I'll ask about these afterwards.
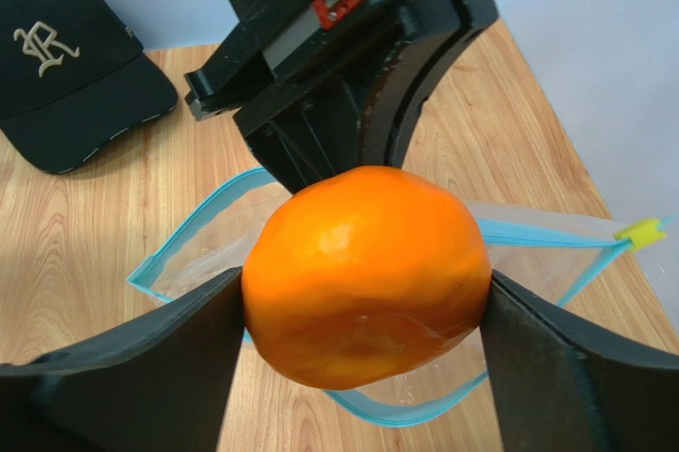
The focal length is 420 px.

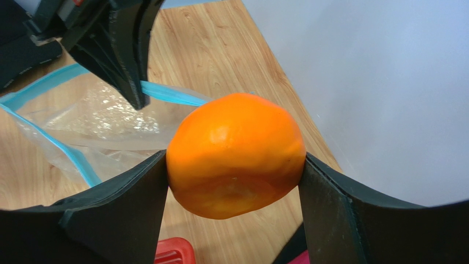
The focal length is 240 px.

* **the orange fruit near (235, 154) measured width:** 0.074 m.
